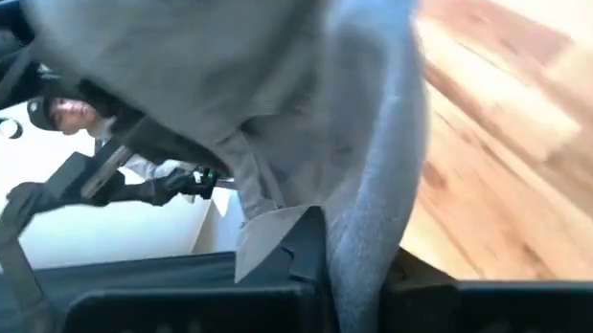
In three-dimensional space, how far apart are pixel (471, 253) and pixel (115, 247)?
346.9cm
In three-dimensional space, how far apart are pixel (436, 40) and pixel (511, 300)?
33.7cm
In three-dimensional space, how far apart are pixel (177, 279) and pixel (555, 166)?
221.6cm
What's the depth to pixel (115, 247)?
306.0cm
